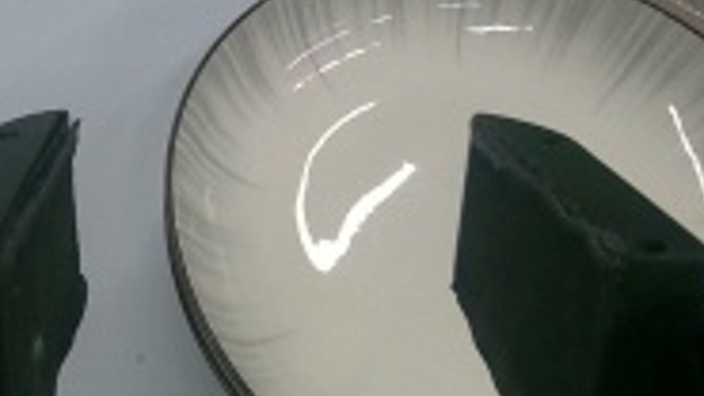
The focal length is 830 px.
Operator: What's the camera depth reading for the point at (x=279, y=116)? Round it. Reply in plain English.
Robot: It's about 0.25 m away.
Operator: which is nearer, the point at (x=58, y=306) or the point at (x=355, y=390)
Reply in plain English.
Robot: The point at (x=58, y=306) sits closer.
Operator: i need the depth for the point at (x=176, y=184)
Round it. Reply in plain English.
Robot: About 0.20 m.
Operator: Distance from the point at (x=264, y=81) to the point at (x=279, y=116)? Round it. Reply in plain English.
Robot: About 0.01 m, straight-line.
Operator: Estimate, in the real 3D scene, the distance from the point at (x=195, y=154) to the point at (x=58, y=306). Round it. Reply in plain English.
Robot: Straight line: 0.13 m.
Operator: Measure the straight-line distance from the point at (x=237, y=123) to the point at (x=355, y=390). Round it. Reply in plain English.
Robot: It's about 0.08 m.
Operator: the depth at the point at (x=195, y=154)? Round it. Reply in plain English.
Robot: It's 0.22 m away.
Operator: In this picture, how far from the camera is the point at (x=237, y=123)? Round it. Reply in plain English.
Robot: That's 0.23 m.
